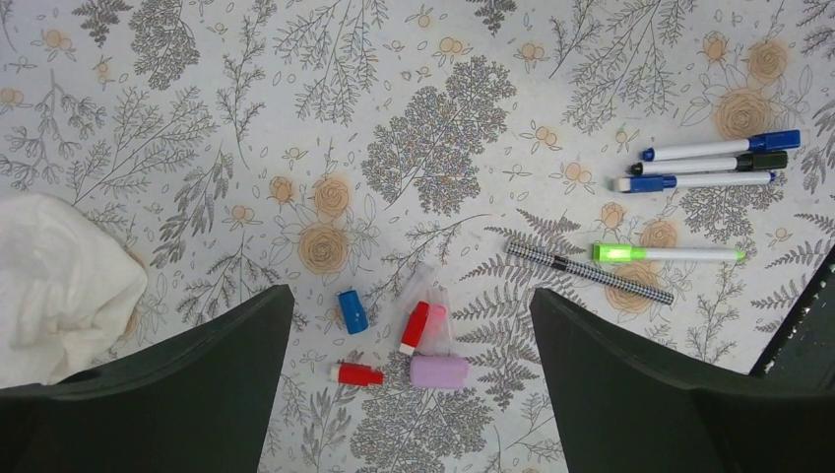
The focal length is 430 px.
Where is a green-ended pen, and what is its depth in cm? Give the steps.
Location: (612, 253)
Edge pixels: (594, 252), (743, 252)
Apparent size = 743 - 594 = 149 px
Actual size ≈ 11.1 cm
Depth = focal length * actual size / apparent size = 430 * 11.1 / 149 = 32.0 cm
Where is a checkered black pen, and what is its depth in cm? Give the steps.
Location: (520, 250)
Edge pixels: (508, 246), (673, 299)
Apparent size = sqrt((673 - 508)^2 + (299 - 246)^2) = 173 px
Actual size ≈ 12.9 cm
Depth = focal length * actual size / apparent size = 430 * 12.9 / 173 = 32.1 cm
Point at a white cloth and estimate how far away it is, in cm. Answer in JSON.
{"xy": [74, 283], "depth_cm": 30.4}
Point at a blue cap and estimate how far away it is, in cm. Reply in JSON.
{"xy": [781, 140], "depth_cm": 29.4}
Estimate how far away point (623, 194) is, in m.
0.315
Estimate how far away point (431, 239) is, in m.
0.324
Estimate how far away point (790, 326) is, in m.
0.318
